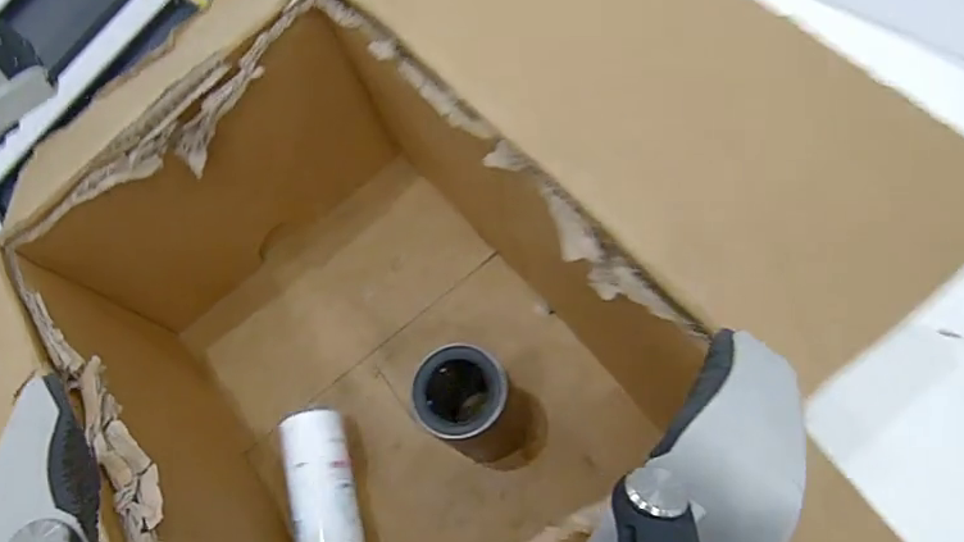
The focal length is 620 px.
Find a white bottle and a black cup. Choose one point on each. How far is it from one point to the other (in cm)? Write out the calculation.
White bottle: pixel (318, 490), depth: about 36.5 cm
Black cup: pixel (454, 395), depth: about 34.1 cm
Difference in the image plane: about 9.7 cm
Depth difference = 36.5 - 34.1 = 2.4 cm
Straight-line distance = sqrt(difference in the image plane^2 + depth difference^2) = sqrt(9.7^2 + 2.4^2) = 10.0 cm
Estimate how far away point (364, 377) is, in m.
0.415
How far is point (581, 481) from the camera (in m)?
0.347
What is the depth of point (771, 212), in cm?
20.7
